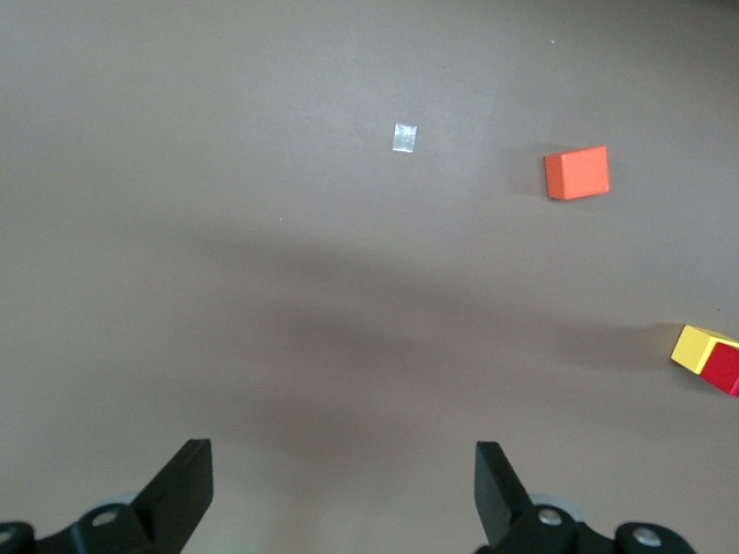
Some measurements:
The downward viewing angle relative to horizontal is 78°.
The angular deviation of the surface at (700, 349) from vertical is 4°.
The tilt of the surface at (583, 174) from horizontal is 1°.
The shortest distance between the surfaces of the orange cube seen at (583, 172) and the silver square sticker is 147 millimetres.
